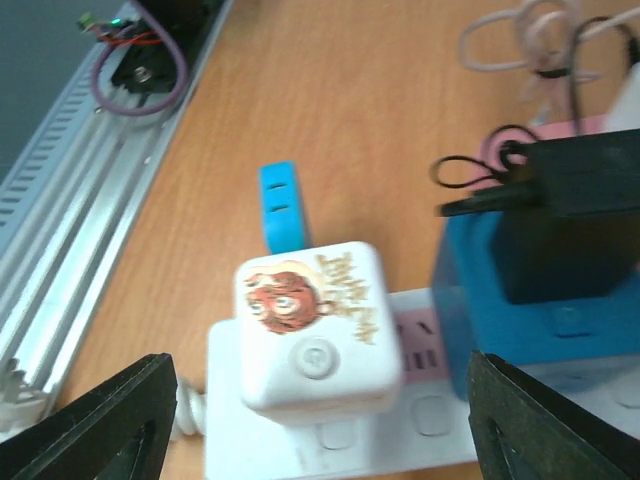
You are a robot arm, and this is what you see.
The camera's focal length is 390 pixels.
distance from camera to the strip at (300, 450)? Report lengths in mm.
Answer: 168
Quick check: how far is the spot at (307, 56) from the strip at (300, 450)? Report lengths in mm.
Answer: 317
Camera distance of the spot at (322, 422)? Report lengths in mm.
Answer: 157
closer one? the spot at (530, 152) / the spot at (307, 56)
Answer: spot at (530, 152)
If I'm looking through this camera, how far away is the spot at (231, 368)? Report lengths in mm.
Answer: 191
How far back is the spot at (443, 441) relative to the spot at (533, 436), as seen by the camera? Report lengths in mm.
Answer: 97
